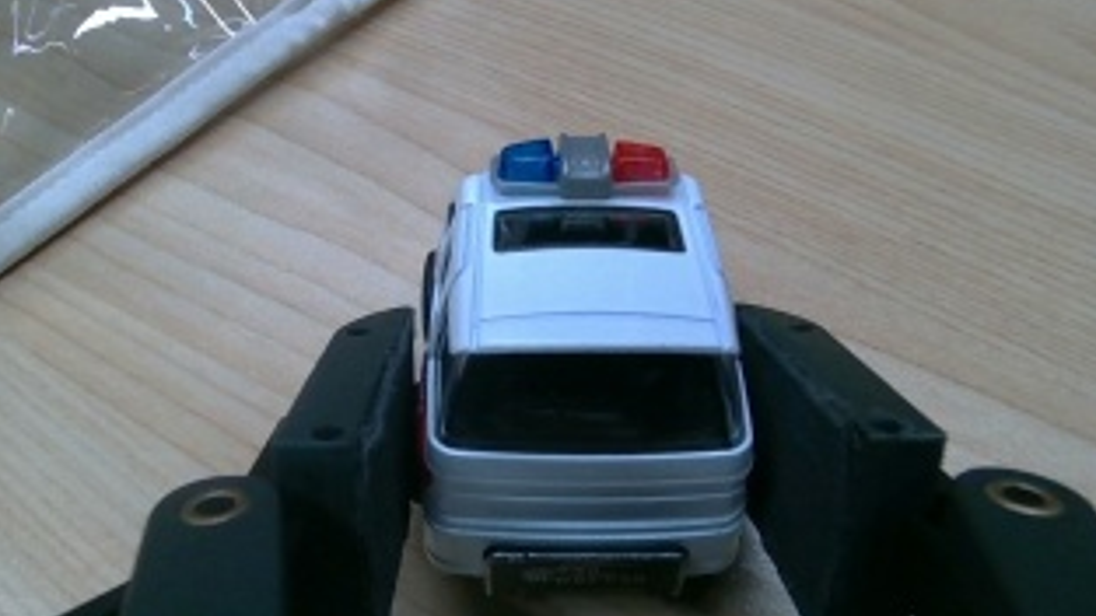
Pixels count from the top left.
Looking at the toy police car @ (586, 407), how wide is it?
Around 3.3 cm
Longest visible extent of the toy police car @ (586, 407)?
Around 5.1 cm
